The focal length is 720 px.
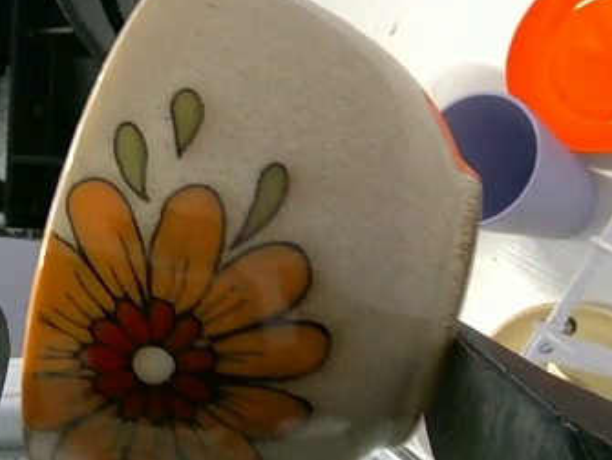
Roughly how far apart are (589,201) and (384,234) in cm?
44.7

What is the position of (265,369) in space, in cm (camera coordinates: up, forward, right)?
(-2.2, 11.2, -0.6)

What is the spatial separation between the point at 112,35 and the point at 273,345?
14.3 cm

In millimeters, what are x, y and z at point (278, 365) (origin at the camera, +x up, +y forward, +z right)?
(-21, 112, -4)

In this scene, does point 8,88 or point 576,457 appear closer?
point 576,457

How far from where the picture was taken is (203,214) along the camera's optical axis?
10.7cm

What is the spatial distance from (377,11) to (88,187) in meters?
0.64

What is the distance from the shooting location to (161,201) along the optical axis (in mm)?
106

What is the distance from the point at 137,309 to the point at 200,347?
0.01 meters

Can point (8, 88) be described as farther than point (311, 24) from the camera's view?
Yes

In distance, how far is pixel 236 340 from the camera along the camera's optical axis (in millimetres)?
111

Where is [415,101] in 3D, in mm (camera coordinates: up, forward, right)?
(22, 125, 18)

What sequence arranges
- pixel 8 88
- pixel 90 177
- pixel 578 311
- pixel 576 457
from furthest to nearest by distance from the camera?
pixel 578 311
pixel 8 88
pixel 90 177
pixel 576 457

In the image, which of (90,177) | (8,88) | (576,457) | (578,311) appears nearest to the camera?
(576,457)

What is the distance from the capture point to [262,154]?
0.11 meters

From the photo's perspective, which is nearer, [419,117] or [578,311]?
[419,117]

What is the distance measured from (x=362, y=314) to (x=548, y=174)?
1.190 ft

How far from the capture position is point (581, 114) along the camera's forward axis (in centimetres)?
54.2

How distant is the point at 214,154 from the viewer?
0.353 ft

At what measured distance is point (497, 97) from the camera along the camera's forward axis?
1.510 ft

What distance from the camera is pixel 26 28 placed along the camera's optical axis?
209mm

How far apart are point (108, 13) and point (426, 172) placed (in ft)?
0.49

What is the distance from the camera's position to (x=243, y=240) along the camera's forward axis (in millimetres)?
109
